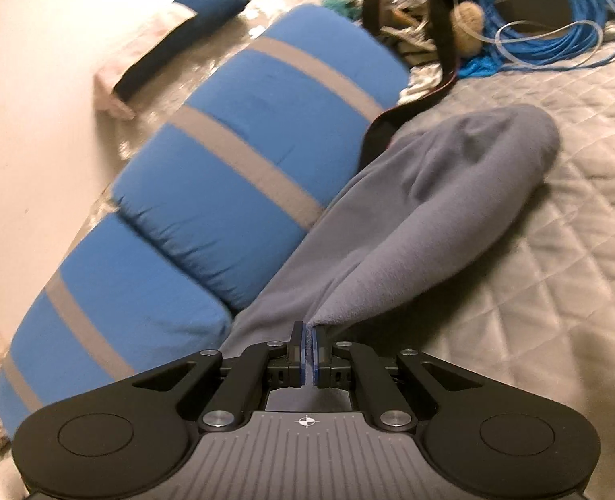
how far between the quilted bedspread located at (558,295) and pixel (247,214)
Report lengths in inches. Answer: roughly 15.6 in
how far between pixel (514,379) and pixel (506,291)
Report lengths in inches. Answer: roughly 2.6 in
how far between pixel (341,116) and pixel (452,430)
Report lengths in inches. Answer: roughly 17.8 in
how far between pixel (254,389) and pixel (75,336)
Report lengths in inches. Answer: roughly 18.5 in
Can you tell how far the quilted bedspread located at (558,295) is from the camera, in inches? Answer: roughly 6.2 in
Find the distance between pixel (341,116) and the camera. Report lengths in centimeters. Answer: roughly 43.0 cm
